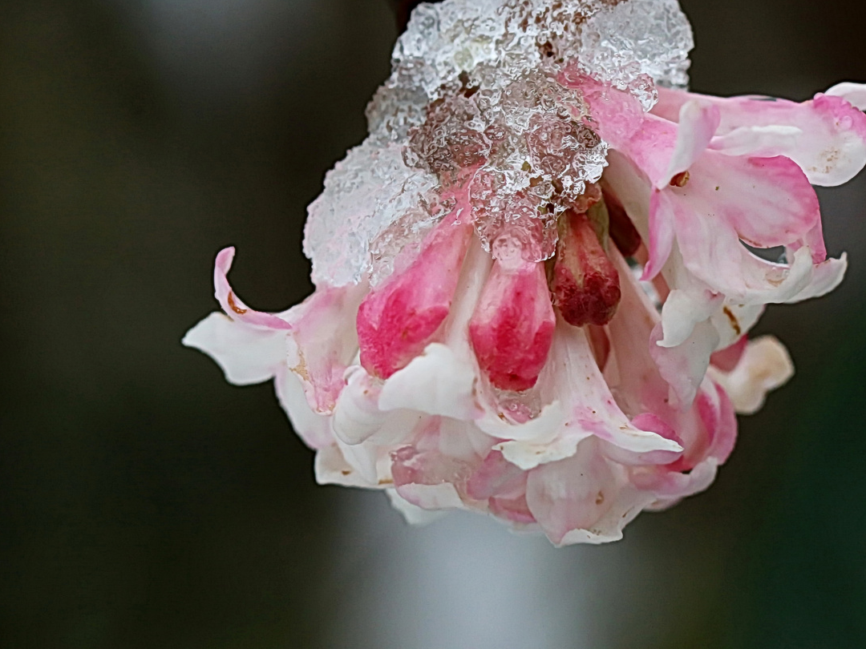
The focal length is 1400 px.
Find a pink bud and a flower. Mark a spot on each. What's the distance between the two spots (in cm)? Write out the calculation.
Pink bud: pixel (413, 301), depth: about 8.4 cm
Flower: pixel (548, 257), depth: about 8.7 cm
Difference in the image plane: about 0.9 cm
Depth difference = 8.7 - 8.4 = 0.3 cm
Total distance = sqrt(difference in the image plane^2 + depth difference^2) = sqrt(0.9^2 + 0.3^2) = 0.9 cm
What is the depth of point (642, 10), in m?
0.090
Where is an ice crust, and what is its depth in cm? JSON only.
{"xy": [498, 103], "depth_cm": 8.7}
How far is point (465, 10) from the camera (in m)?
0.091
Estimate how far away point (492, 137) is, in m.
0.087
